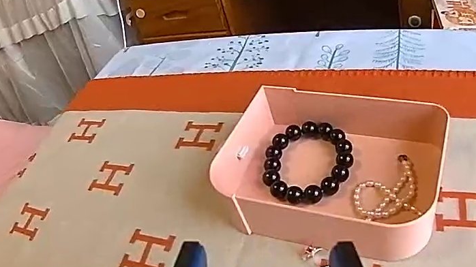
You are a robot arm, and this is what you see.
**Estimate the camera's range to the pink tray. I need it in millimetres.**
365 mm

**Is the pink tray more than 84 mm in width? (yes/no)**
Yes

